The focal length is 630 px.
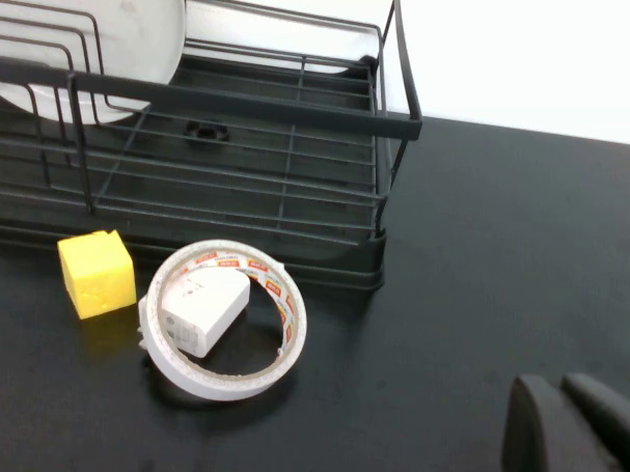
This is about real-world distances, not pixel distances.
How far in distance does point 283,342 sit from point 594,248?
29.3cm

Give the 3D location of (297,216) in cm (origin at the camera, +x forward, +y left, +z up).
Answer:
(49.5, 1.4, 1.6)

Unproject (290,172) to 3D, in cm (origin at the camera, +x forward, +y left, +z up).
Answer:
(53.3, 2.1, 5.4)

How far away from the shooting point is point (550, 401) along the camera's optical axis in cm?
10.2

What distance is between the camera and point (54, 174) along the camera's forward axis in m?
0.481

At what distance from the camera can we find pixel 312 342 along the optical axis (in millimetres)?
405

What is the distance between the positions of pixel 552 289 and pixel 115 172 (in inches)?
13.46

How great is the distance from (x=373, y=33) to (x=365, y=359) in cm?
37.9

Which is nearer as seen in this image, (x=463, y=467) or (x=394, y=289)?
(x=463, y=467)

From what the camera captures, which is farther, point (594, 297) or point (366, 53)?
point (366, 53)

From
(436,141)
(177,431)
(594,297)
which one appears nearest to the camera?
(177,431)

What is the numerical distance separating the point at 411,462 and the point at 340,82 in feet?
1.378

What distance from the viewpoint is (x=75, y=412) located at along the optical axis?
0.344 metres

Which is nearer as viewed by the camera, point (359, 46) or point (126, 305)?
point (126, 305)

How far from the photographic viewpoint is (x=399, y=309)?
0.440 metres

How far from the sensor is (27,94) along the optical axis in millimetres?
508

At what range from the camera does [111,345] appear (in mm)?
380

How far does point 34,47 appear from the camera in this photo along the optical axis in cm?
50.9

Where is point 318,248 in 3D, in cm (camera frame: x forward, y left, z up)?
(46.3, -0.2, -0.9)

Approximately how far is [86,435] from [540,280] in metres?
0.340

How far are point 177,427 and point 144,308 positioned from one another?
69mm

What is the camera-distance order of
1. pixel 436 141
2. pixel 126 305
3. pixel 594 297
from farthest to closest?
pixel 436 141 > pixel 594 297 > pixel 126 305

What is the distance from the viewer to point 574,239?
0.535 m
